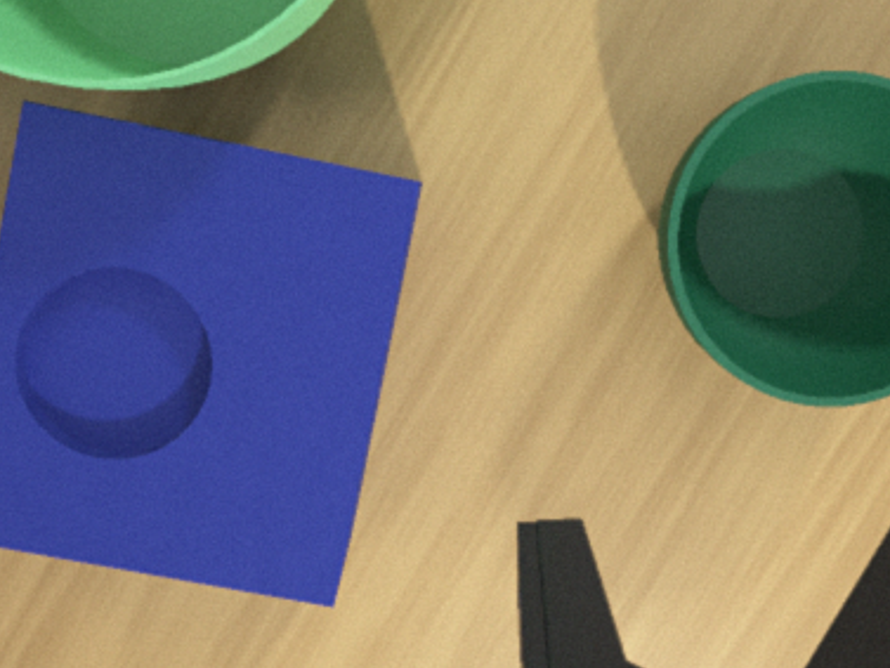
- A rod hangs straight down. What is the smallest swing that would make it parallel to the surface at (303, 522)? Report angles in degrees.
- 90°
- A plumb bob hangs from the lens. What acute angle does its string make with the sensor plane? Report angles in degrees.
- 82°
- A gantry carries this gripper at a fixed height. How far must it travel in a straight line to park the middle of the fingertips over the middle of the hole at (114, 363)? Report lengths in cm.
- 6.0 cm
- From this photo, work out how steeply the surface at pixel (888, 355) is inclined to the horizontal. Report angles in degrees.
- 80°
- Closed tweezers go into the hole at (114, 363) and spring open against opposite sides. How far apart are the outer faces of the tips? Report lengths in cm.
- 5.0 cm
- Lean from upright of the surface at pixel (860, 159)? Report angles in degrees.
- 38°
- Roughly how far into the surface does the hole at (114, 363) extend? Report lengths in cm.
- 0.7 cm
